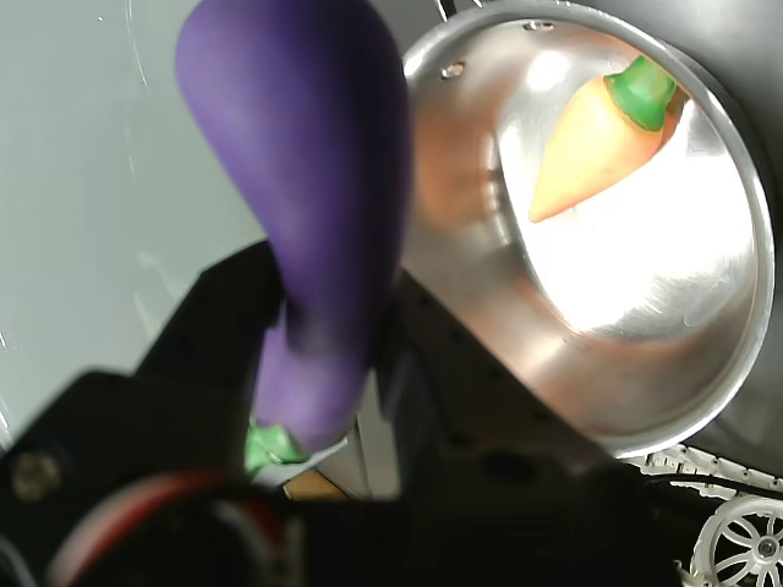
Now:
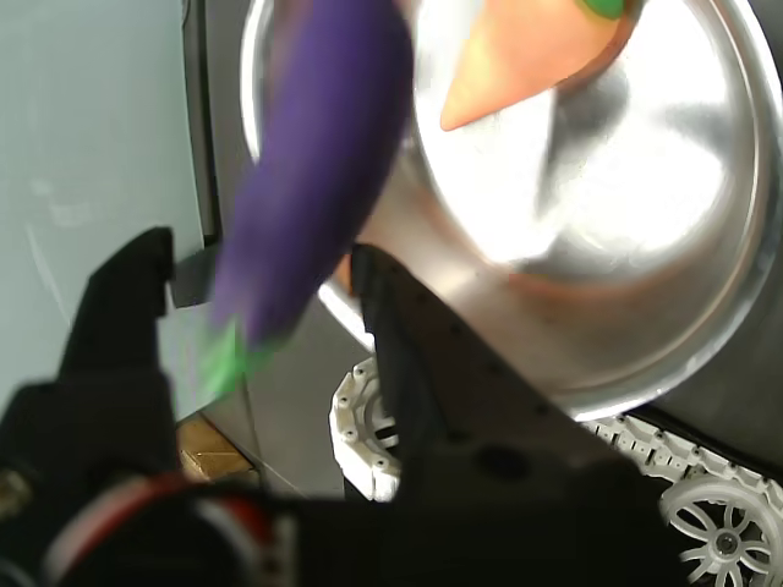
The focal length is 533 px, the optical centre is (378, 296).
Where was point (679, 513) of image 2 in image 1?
[730, 525]
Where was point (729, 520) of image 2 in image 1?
[771, 529]
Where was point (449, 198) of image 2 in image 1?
[540, 278]
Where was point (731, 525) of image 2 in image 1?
[772, 532]
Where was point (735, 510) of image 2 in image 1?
[777, 520]
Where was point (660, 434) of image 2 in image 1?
[715, 461]
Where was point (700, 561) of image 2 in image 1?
[744, 564]
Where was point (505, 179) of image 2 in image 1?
[584, 261]
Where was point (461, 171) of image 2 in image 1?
[549, 256]
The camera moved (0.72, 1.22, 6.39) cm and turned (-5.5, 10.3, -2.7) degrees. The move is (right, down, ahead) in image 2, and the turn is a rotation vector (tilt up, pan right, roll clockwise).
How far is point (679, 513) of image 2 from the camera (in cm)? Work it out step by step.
Match in image 1: (730, 525)
Lens distortion: too large to triangulate
Estimated depth ≈ 22.0 cm
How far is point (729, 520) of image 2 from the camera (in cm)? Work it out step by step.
Match in image 1: (771, 529)
Lens distortion: too large to triangulate
Estimated depth ≈ 20.1 cm
